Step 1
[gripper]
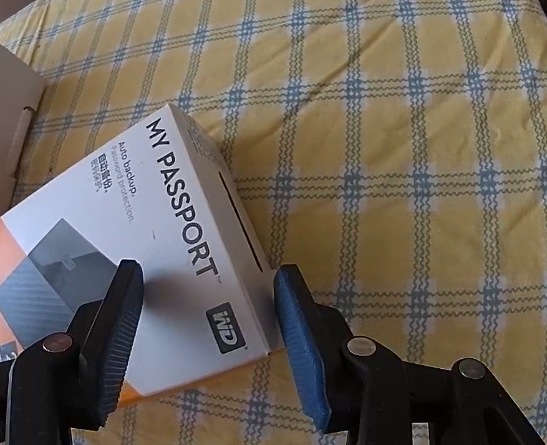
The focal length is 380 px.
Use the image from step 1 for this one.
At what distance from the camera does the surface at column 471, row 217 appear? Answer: 138 mm.
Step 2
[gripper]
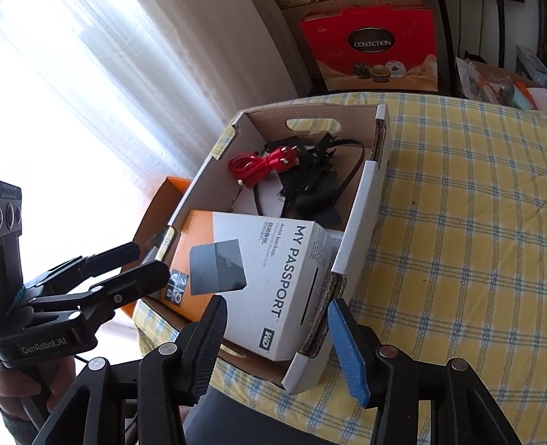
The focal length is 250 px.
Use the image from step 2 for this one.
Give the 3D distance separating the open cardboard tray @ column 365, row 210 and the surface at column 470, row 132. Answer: 212 mm.
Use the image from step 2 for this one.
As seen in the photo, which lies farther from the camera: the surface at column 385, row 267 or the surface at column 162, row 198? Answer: The surface at column 162, row 198.
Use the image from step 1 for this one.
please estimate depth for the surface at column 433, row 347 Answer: 132 mm.
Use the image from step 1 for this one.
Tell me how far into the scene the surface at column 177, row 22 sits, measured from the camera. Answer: 207 mm.
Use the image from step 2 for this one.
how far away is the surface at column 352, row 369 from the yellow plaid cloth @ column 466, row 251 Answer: 173 mm.
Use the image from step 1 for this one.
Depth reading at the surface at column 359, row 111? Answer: 162 mm.
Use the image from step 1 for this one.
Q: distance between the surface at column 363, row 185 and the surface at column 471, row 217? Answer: 48 mm.
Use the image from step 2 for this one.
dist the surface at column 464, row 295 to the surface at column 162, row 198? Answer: 549 mm.
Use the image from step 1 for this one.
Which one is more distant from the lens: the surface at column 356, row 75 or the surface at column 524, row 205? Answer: The surface at column 356, row 75.
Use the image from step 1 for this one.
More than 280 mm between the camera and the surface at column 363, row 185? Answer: No.
